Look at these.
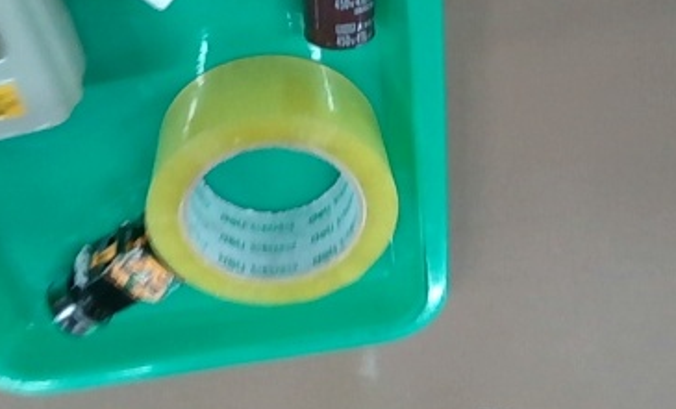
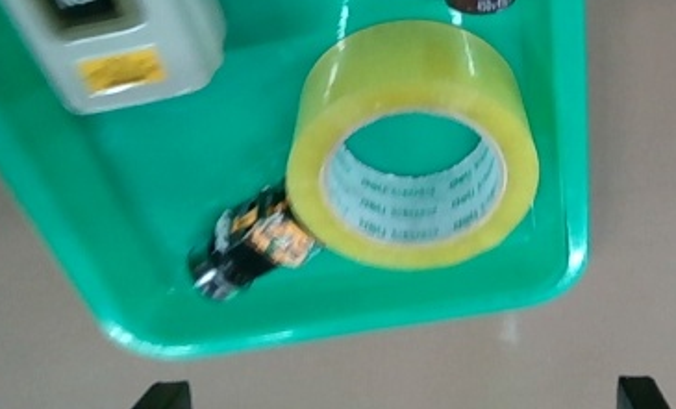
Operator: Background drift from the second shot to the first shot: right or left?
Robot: left
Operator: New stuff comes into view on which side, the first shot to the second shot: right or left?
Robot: left
